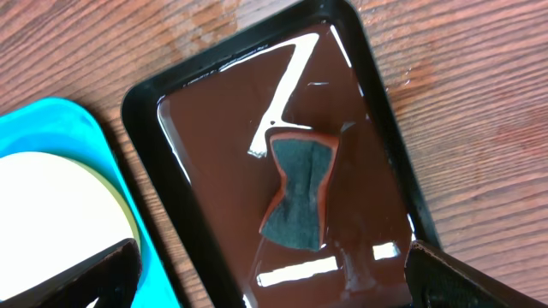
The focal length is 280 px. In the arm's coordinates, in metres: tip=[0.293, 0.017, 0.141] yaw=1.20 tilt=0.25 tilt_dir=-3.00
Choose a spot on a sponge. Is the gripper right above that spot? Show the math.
Sponge: pixel (300, 192)
Going straight down, the gripper lands at: (292, 165)
Error right in the picture: about 0.006 m
Error up in the picture: about -0.022 m
Picture right, in the arm's axes = (cos(yaw), sin(yaw)) = (cos(1.20), sin(1.20)) = (0.362, 0.932)
Picture up, in the arm's axes = (-sin(yaw), cos(yaw)) = (-0.932, 0.362)
Move = error right * picture right + error up * picture up = 0.006 * (0.362, 0.932) + (-0.022) * (-0.932, 0.362) = (0.023, -0.002) m
New position = tip + move = (0.293, 0.017) + (0.023, -0.002) = (0.316, 0.015) m
Distance to move = sqrt(0.023^2 + (-0.002)^2) = 0.023 m
Lined up (within 0.02 m)? 0.023 >= 0.02, so no
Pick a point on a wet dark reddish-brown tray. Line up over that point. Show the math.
Wet dark reddish-brown tray: pixel (214, 112)
Going straight down, the gripper lands at: (292, 165)
Error right in the picture: about -0.069 m
Error up in the picture: about 0.037 m
Picture right, in the arm's axes = (cos(yaw), sin(yaw)) = (cos(1.20), sin(1.20)) = (0.362, 0.932)
Picture up, in the arm's axes = (-sin(yaw), cos(yaw)) = (-0.932, 0.362)
Move = error right * picture right + error up * picture up = -0.069 * (0.362, 0.932) + 0.037 * (-0.932, 0.362) = (-0.059, -0.051) m
New position = tip + move = (0.293, 0.017) + (-0.059, -0.051) = (0.234, -0.034) m
Distance to move = sqrt((-0.059)^2 + (-0.051)^2) = 0.078 m
Lined up to begin with (within 0.02 m)? 0.078 >= 0.02, so no
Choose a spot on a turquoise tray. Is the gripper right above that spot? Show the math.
Turquoise tray: pixel (94, 145)
Going straight down, the gripper lands at: (292, 165)
Error right in the picture: about -0.192 m
Error up in the picture: about 0.004 m
Picture right, in the arm's axes = (cos(yaw), sin(yaw)) = (cos(1.20), sin(1.20)) = (0.362, 0.932)
Picture up, in the arm's axes = (-sin(yaw), cos(yaw)) = (-0.932, 0.362)
Move = error right * picture right + error up * picture up = -0.192 * (0.362, 0.932) + 0.004 * (-0.932, 0.362) = (-0.073, -0.177) m
New position = tip + move = (0.293, 0.017) + (-0.073, -0.177) = (0.220, -0.160) m
Distance to move = sqrt((-0.073)^2 + (-0.177)^2) = 0.191 m
Lined up (within 0.02 m)? 0.191 >= 0.02, so no
